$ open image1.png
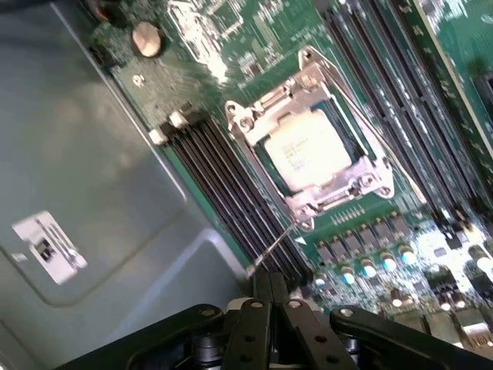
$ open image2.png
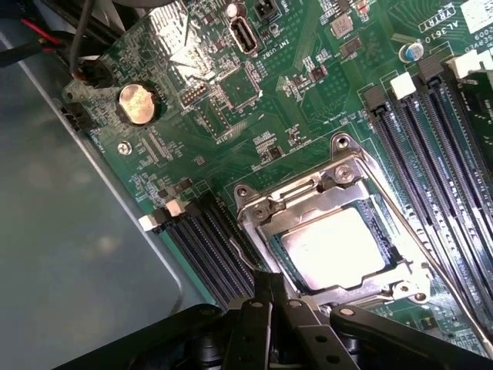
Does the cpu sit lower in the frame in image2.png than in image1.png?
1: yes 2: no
1

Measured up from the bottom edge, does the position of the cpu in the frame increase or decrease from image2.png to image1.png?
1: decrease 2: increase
2

